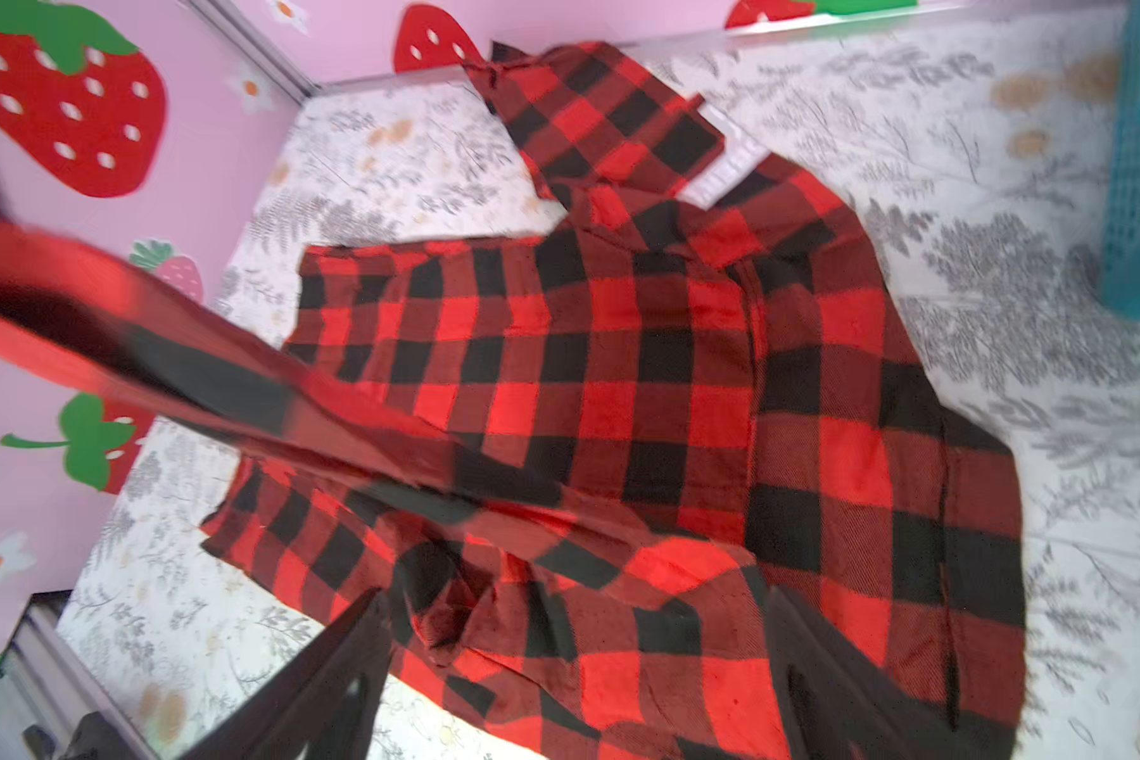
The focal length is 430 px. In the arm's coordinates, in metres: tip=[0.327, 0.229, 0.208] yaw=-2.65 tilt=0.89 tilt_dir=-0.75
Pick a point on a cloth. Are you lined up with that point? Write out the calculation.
Cloth: pixel (578, 621)
Going straight down, the gripper lands at: (687, 566)
Error right in the picture ~ -0.063 m
Error up in the picture ~ -0.028 m
Picture right, in the arm's axes = (cos(yaw), sin(yaw)) = (cos(-2.65), sin(-2.65)) = (-0.882, -0.472)
Picture up, in the arm's axes = (-sin(yaw), cos(yaw)) = (0.472, -0.882)
Move = error right * picture right + error up * picture up = -0.063 * (-0.882, -0.472) + (-0.028) * (0.472, -0.882) = (0.042, 0.054) m
New position = tip + move = (0.327, 0.229) + (0.042, 0.054) = (0.369, 0.283) m
Distance to move = sqrt(0.042**2 + 0.054**2) = 0.068 m
Lined up (within 0.02 m)? 0.068 >= 0.02, so no
